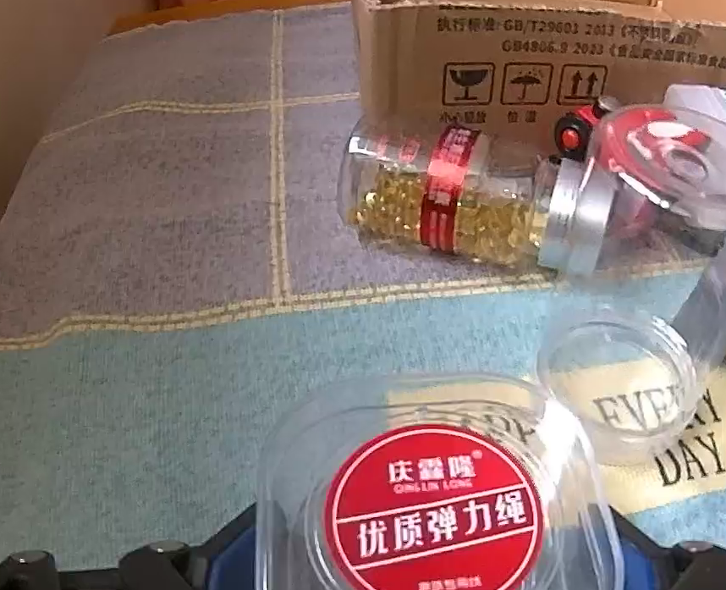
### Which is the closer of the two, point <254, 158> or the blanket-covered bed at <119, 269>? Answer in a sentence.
Between point <254, 158> and the blanket-covered bed at <119, 269>, the one that comes first in depth is the blanket-covered bed at <119, 269>.

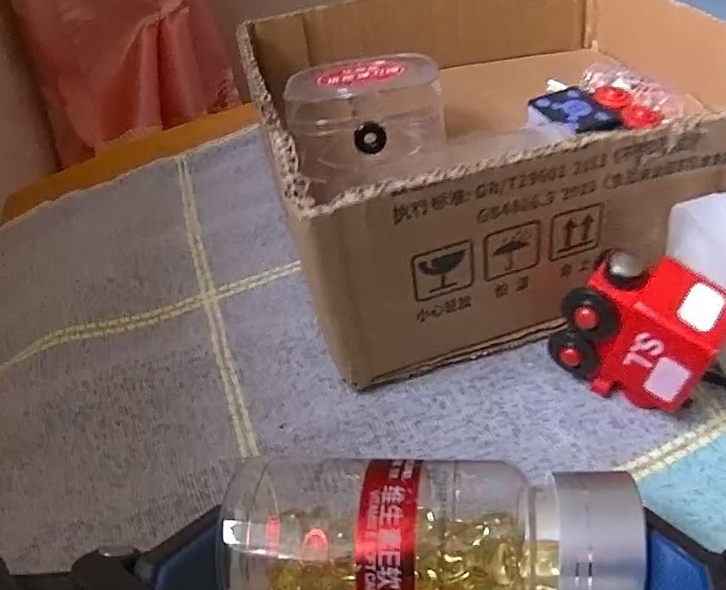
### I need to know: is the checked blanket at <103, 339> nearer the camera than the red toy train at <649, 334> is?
No

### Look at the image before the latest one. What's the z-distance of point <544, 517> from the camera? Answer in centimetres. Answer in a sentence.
The range from the camera to point <544, 517> is 11.7 cm.

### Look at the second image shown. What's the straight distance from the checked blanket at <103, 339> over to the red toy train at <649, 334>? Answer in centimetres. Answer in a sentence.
The red toy train at <649, 334> lies at a distance from the checked blanket at <103, 339> of about 21.7 cm.

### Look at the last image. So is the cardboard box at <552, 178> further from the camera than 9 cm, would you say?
Yes

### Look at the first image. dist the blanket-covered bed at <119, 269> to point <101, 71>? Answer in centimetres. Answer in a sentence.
The distance from the blanket-covered bed at <119, 269> to point <101, 71> is 20.4 cm.

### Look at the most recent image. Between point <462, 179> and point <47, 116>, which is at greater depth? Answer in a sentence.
When point <462, 179> and point <47, 116> are compared by camera distance, the farther is point <47, 116>.

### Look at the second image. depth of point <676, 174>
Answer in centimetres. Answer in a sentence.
Measured from the camera, point <676, 174> is 19.8 cm away.

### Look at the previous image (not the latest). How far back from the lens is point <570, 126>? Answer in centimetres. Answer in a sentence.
Point <570, 126> is at a depth of 22.4 cm.

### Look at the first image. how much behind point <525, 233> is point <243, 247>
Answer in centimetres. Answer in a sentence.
Taking point <525, 233> as the reference, point <243, 247> is farther away by 3.5 cm.

